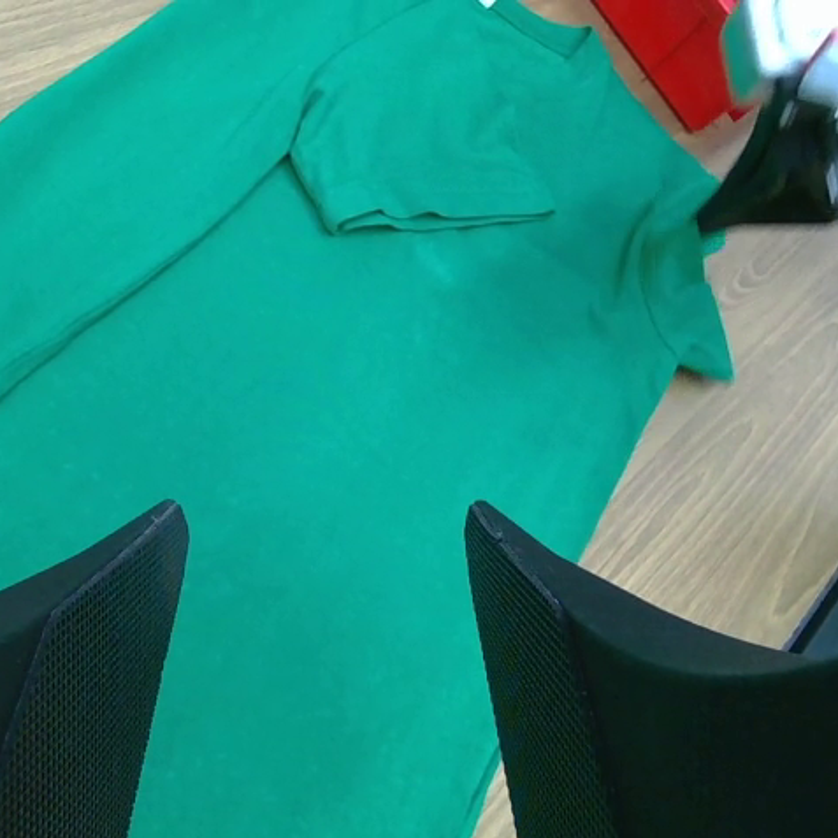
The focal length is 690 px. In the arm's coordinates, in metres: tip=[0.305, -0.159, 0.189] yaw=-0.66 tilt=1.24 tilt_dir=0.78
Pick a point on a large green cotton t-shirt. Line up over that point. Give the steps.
Large green cotton t-shirt: at (329, 273)
Where the gripper would land: (196, 595)
Offset right in the picture ≈ 0.056 m
Offset up in the picture ≈ 0.170 m
Picture right, in the arm's axes = (cos(yaw), sin(yaw)) = (cos(-0.66), sin(-0.66)) = (0.790, -0.613)
Picture up, in the arm's axes = (-sin(yaw), cos(yaw)) = (0.613, 0.790)
Move = offset right * picture right + offset up * picture up = 0.056 * (0.790, -0.613) + 0.170 * (0.613, 0.790) = (0.148, 0.100) m
Target = tip + move = (0.305, -0.159) + (0.148, 0.100) = (0.453, -0.059) m
Length of the move = sqrt(0.148^2 + 0.100^2) = 0.179 m
Lined up before the move (within 0.02 m)? 0.179 >= 0.02, so no
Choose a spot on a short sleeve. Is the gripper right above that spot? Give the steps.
Short sleeve: at (403, 148)
Where the gripper would land: (196, 595)
Offset right in the picture ≈ 0.098 m
Offset up in the picture ≈ 0.261 m
Picture right, in the arm's axes = (cos(yaw), sin(yaw)) = (cos(-0.66), sin(-0.66)) = (0.790, -0.613)
Picture up, in the arm's axes = (-sin(yaw), cos(yaw)) = (0.613, 0.790)
Move = offset right * picture right + offset up * picture up = 0.098 * (0.790, -0.613) + 0.261 * (0.613, 0.790) = (0.237, 0.146) m
Target = tip + move = (0.305, -0.159) + (0.237, 0.146) = (0.542, -0.013) m
Length of the move = sqrt(0.237^2 + 0.146^2) = 0.278 m
Lined up (within 0.02 m)? 0.278 >= 0.02, so no
